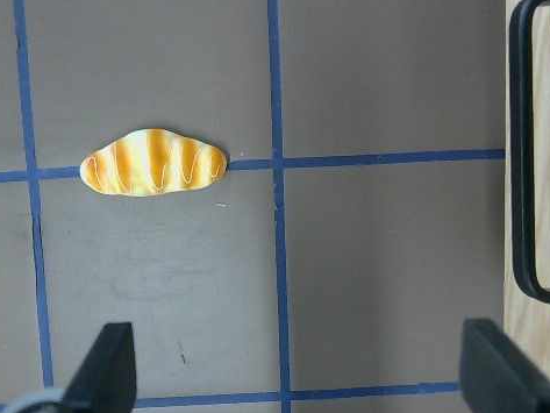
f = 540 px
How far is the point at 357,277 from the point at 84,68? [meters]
about 0.335 m
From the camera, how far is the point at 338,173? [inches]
about 21.1 in
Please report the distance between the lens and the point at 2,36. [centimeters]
about 50.5 cm
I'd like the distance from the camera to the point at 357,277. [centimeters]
about 54.9 cm
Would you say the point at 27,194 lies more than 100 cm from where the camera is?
no
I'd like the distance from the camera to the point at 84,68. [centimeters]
about 51.2 cm
